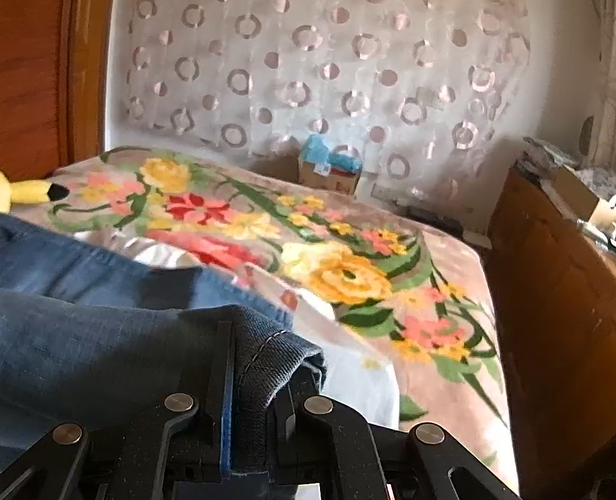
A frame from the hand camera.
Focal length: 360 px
### How far is the point at (367, 384) from the jeans at (20, 314)? Use cm.
31.0 centimeters

### Tell me which of the jeans at (20, 314) and the point at (310, 208) sits nearer to the lens.
the jeans at (20, 314)

### Along the viewing direction, how far away is the point at (327, 216)? Use cm.
123.7 centimeters

### quick q: the point at (192, 183) under 200 centimeters from the cam? True or false?
true

### So how far is the point at (108, 0) from the point at (310, 208)? Use cm.
177.1 centimeters

### For my depth test, please say which of the point at (90, 391) and the point at (108, 0) is the farther object.
the point at (108, 0)

